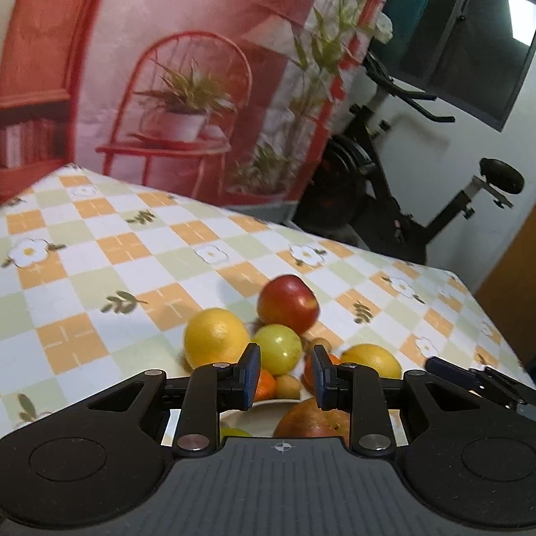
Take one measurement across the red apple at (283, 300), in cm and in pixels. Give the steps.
Real size ~ 5.9 cm
Edges: (260, 293), (319, 312)
Apparent size = sqrt((319 - 260)**2 + (312 - 293)**2) = 62 px
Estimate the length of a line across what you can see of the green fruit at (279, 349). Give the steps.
Real size ~ 4.4 cm
Edges: (270, 324), (288, 372)
Apparent size = sqrt((288 - 270)**2 + (372 - 324)**2) = 51 px
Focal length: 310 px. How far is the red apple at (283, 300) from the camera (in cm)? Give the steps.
Distance = focal length * real size / apparent size = 310 * 5.9 / 62 = 29.5 cm
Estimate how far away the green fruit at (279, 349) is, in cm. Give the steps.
Distance = focal length * real size / apparent size = 310 * 4.4 / 51 = 26.7 cm
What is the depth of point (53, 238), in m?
0.297
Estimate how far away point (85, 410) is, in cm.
6.2
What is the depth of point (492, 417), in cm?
5.8
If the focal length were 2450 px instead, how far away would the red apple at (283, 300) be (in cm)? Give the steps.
Distance = focal length * real size / apparent size = 2450 * 5.9 / 62 = 233.1 cm
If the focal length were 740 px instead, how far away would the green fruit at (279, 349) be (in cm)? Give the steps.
Distance = focal length * real size / apparent size = 740 * 4.4 / 51 = 63.8 cm
